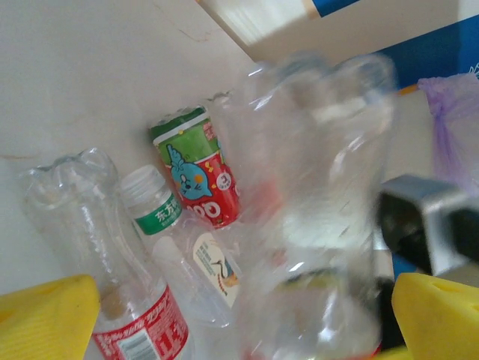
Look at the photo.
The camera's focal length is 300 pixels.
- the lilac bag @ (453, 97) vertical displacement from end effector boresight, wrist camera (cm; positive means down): -0.7
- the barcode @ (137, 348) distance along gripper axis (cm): 5.9
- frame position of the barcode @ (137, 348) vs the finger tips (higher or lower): lower
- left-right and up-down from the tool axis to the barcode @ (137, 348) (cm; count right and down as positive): [-7.2, 11.7]
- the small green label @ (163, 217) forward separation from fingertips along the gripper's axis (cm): 13.9
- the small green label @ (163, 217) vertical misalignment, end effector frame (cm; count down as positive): 6.3
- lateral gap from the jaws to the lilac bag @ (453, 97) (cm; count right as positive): 26.4
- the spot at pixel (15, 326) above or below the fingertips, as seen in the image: below
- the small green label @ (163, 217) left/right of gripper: left
